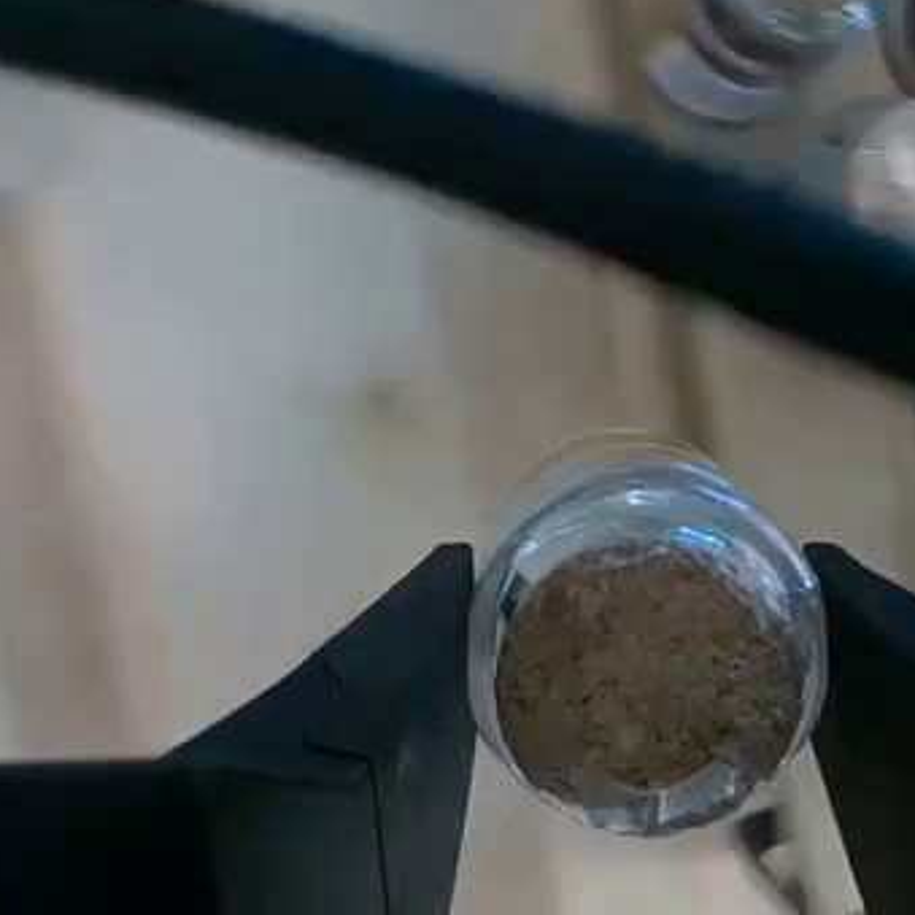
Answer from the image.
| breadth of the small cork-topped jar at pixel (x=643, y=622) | 3.8 cm |
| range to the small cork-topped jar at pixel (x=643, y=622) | 8.7 cm |
